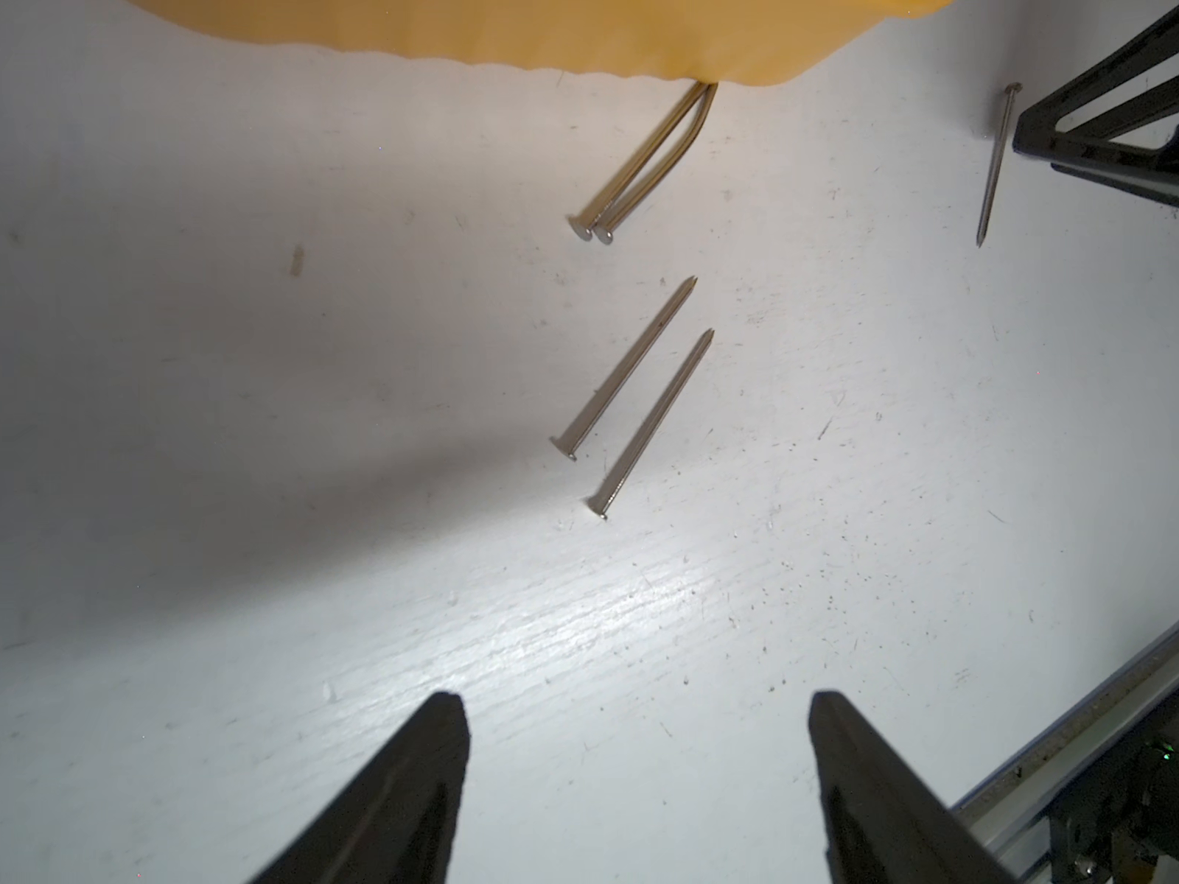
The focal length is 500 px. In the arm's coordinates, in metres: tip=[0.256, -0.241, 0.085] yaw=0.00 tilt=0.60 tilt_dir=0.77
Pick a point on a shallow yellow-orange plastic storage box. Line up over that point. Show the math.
Shallow yellow-orange plastic storage box: pixel (746, 41)
Where the gripper would land: (542, 584)
Offset right in the picture ~ 0.053 m
Offset up in the picture ~ 0.152 m
Picture right, in the arm's axes = (cos(yaw), sin(yaw)) = (cos(0.00), sin(0.00)) = (1.000, 0.000)
Picture up, in the arm's axes = (-sin(yaw), cos(yaw)) = (0.000, 1.000)
Move = offset right * picture right + offset up * picture up = 0.053 * (1.000, 0.000) + 0.152 * (0.000, 1.000) = (0.053, 0.152) m
Target = tip + move = (0.256, -0.241) + (0.053, 0.152) = (0.309, -0.089) m
Length of the move = sqrt(0.053**2 + 0.152**2) = 0.161 m
Lined up before moving (within 0.02 m)? 0.161 >= 0.02, so no
